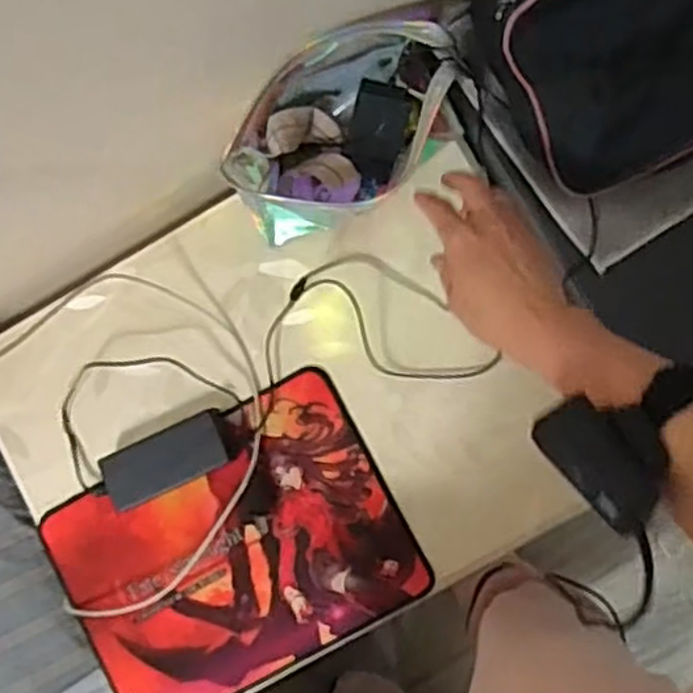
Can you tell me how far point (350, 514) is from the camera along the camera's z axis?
0.763 m

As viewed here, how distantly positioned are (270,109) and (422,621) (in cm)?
86.7

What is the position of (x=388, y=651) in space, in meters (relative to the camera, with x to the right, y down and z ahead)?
(0.064, 0.464, 1.277)

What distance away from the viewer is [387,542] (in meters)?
0.757

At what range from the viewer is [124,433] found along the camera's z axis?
0.808 m

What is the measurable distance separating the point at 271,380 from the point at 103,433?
0.175m

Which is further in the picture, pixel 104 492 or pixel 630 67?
pixel 104 492

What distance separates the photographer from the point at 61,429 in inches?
32.07

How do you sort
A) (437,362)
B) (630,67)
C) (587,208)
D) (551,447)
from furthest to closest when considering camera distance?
(437,362) > (587,208) > (630,67) > (551,447)

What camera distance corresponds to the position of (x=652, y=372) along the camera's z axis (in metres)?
0.438

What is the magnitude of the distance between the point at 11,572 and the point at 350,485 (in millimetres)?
366

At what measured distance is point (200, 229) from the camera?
80.2 centimetres

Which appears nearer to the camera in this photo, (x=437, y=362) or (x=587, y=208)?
(x=587, y=208)

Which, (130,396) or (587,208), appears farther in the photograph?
(130,396)

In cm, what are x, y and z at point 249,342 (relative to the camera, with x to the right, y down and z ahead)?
(-9.2, -0.4, 79.3)

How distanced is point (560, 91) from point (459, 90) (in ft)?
0.426

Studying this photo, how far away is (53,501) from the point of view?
811 millimetres

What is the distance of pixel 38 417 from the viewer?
81.8 centimetres

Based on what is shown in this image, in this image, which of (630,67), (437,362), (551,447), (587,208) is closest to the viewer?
(551,447)

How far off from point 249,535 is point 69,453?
0.195m

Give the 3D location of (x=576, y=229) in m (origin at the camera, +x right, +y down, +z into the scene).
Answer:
(0.195, -0.099, 0.699)

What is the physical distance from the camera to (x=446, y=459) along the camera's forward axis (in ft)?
2.513

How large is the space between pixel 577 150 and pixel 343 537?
1.290 ft
